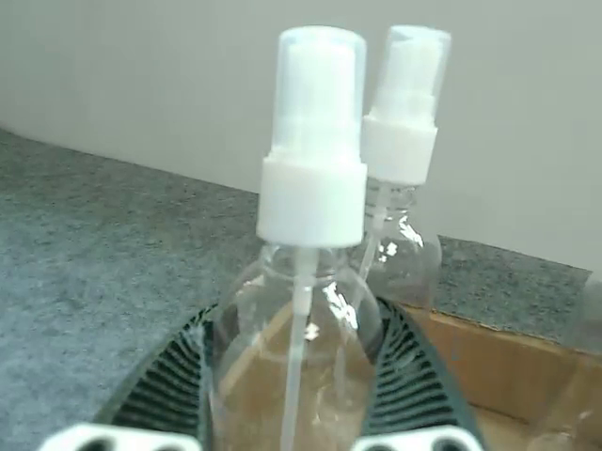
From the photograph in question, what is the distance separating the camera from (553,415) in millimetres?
172

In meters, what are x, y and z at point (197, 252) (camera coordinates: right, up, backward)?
(-0.080, -0.018, -0.294)

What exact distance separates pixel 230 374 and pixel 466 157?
0.262 meters

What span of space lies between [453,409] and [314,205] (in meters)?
0.047

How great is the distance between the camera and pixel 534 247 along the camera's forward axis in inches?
12.28

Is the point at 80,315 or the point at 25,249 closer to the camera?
the point at 80,315

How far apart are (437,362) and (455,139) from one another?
246 mm

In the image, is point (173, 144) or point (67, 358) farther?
point (173, 144)

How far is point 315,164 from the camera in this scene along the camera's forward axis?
0.084 m

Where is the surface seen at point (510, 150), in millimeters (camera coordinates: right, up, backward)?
(137, 52, -294)

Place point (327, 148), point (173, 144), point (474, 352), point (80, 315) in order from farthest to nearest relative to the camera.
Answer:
1. point (173, 144)
2. point (80, 315)
3. point (474, 352)
4. point (327, 148)

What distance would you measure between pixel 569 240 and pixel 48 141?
543 millimetres

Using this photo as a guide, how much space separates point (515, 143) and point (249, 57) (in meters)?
0.216

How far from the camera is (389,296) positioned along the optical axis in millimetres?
140

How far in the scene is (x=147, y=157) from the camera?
1.456 ft

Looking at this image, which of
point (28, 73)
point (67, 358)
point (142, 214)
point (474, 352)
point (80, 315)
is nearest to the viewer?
point (474, 352)

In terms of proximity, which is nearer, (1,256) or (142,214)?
(1,256)

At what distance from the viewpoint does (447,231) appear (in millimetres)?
335

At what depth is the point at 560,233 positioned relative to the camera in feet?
0.987

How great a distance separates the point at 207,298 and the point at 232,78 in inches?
8.09

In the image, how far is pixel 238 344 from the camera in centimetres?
9.8

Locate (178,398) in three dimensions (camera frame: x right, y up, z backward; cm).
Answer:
(-2.7, -3.5, -8.6)

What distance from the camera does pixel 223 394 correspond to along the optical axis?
0.324 ft
